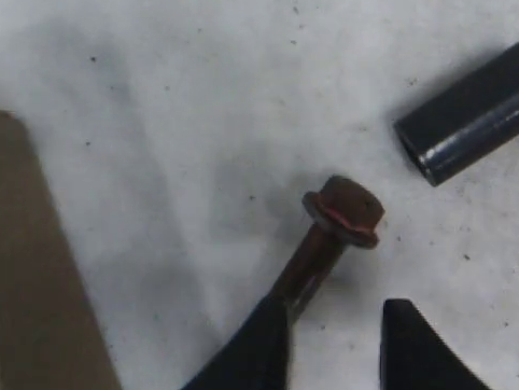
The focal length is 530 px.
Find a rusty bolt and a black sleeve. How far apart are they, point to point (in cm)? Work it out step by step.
Rusty bolt: at (341, 219), depth ≈ 11.9 cm
Black sleeve: at (478, 112), depth ≈ 11.7 cm
Difference across the image ≈ 3.8 cm
Depth difference = 11.9 - 11.7 = 0.2 cm
Distance = √(difference across the image² + depth difference²) = √(3.8² + 0.2²) = 3.8 cm
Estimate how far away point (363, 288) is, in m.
0.138
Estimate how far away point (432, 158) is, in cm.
11.8
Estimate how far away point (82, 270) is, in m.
0.140
